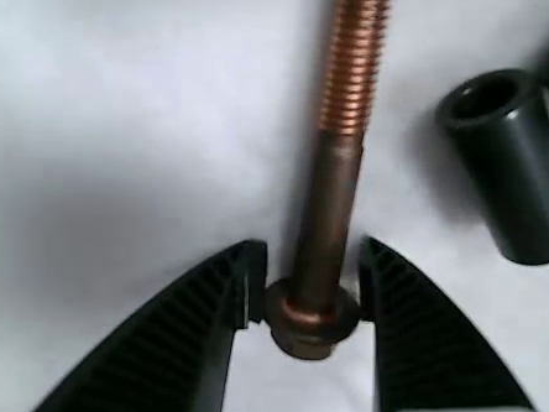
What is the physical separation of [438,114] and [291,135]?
0.03m

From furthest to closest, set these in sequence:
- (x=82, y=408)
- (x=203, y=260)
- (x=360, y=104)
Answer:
(x=203, y=260), (x=360, y=104), (x=82, y=408)

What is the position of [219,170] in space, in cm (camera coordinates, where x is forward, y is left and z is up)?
(12.0, 1.2, 0.8)

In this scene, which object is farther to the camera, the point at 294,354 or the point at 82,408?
the point at 294,354

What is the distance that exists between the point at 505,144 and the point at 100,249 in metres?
0.09

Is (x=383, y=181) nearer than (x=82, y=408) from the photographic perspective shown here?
No

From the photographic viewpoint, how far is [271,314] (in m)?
0.13

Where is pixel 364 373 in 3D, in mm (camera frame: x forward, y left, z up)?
(151, -24, -45)

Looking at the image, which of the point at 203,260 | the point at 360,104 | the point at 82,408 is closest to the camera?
the point at 82,408

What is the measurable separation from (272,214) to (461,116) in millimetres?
46

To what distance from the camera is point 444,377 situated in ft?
0.29

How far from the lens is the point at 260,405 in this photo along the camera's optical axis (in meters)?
0.16

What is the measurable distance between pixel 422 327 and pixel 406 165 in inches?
1.43

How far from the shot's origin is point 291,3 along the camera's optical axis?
0.10 meters

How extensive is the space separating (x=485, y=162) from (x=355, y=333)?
0.191 ft

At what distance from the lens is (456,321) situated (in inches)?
4.00

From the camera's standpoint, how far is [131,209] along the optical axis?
12.6 centimetres

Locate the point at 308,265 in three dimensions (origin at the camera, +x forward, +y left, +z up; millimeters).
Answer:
(124, -8, -13)

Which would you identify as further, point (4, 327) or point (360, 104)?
point (4, 327)

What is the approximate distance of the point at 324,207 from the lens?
118mm

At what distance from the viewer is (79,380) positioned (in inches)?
3.63

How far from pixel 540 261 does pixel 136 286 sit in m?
0.09

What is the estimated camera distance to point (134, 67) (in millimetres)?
109
